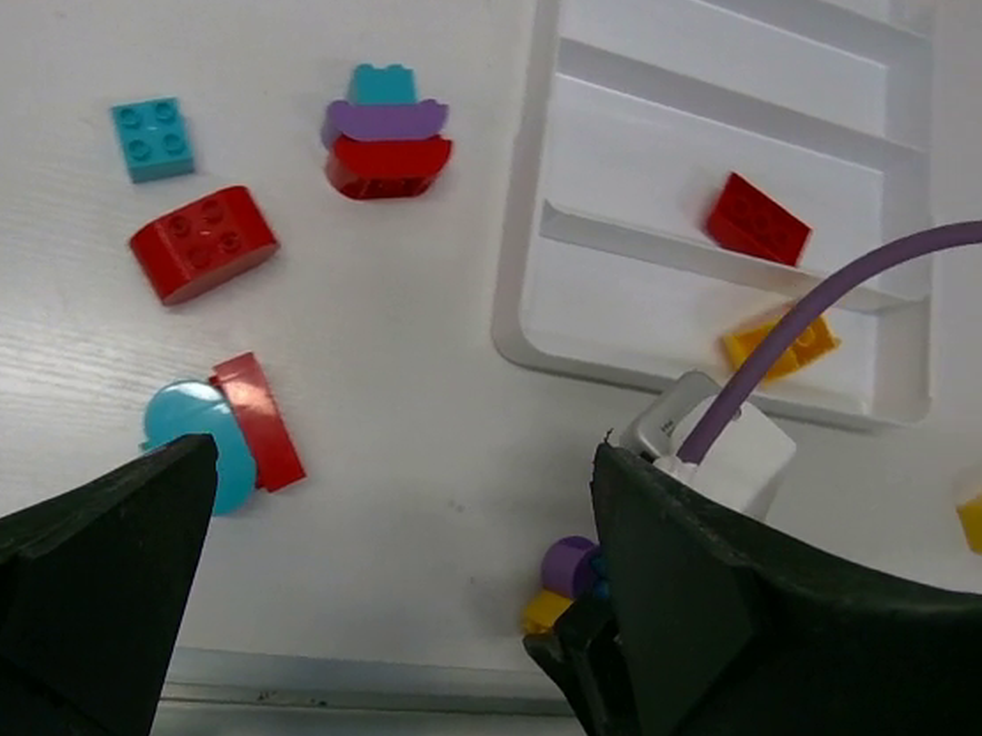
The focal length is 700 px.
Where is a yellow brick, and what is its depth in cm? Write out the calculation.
Pixel: (977, 512)
Edges: (975, 498), (975, 551)
Size in the image = 551 - 498 = 53 px
True size ≈ 3.5 cm
Distance = focal length · true size / size in the image = 700 · 3.5 / 53 = 46.2 cm
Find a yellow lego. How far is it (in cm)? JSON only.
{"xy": [544, 602], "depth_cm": 35.2}
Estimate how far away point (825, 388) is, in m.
0.437
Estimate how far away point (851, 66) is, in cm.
46.9
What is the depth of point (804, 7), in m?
0.444
